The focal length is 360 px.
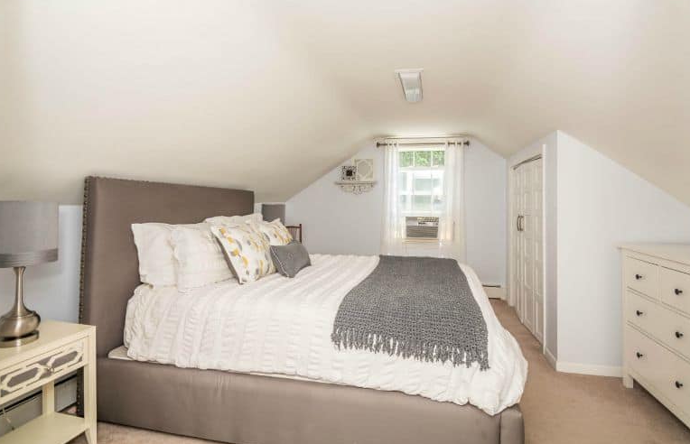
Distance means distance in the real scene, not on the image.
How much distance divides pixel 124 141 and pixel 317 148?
2.23 m

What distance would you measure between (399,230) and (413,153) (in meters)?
1.09

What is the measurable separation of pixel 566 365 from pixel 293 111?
113 inches

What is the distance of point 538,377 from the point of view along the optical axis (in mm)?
2609

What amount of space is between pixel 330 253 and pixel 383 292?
10.6 ft

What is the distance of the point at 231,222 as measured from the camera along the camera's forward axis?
2.96 meters

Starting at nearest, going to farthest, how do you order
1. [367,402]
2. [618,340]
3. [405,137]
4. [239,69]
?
1. [367,402]
2. [239,69]
3. [618,340]
4. [405,137]

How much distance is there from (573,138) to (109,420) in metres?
3.55

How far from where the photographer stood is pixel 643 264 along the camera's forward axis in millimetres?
2263

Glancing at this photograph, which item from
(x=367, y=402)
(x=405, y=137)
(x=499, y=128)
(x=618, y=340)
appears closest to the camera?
(x=367, y=402)

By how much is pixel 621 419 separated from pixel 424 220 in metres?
3.08

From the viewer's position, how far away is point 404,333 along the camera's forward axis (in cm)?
168

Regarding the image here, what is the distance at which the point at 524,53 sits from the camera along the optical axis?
6.80ft

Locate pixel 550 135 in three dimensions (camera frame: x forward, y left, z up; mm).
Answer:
(2903, -1687, 709)

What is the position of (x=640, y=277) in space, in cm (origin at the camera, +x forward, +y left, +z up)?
(230, -193, -36)

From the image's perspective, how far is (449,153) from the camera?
4.80m

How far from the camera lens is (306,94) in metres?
2.70

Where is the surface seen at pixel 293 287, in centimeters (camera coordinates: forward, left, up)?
(216, 31, -39)

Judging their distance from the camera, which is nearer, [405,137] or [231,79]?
[231,79]

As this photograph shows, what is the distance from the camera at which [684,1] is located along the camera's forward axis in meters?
1.22

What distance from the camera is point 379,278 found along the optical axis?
2.53m

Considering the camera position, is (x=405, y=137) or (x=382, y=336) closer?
(x=382, y=336)

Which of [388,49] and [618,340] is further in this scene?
[618,340]
